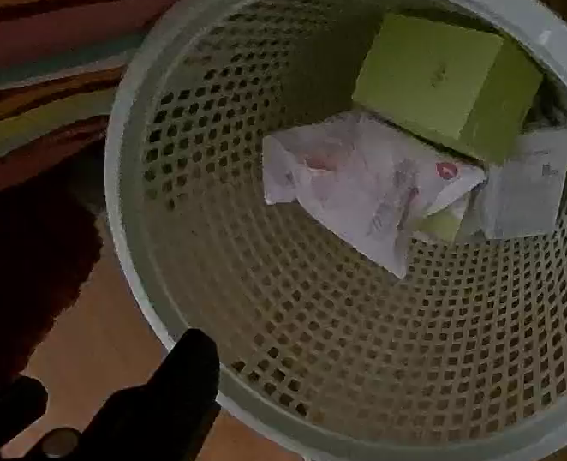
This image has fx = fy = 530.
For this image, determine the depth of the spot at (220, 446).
Maybe 72.6 cm.

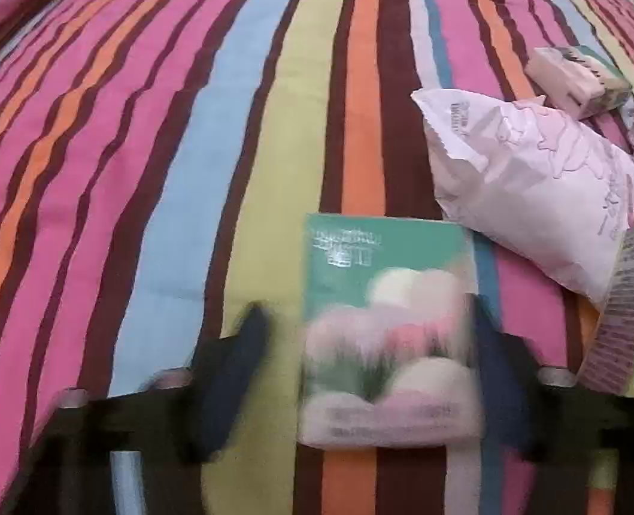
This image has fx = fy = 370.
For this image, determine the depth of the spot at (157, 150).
Maybe 15.3 cm.

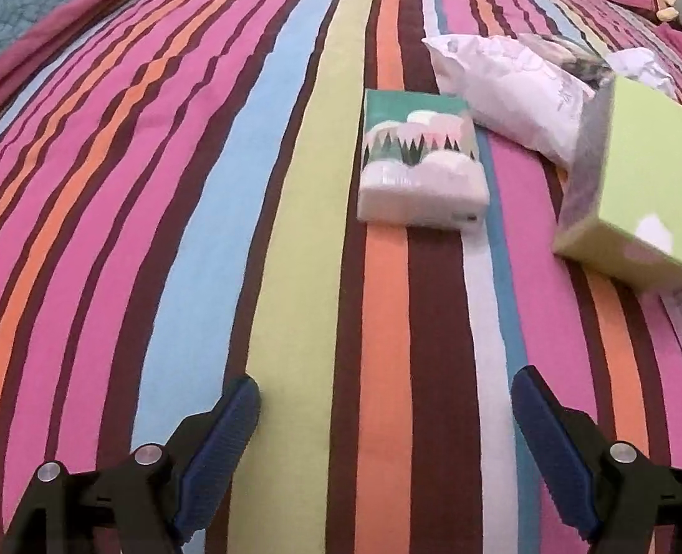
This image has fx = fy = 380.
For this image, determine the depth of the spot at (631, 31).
Maybe 39.9 cm.

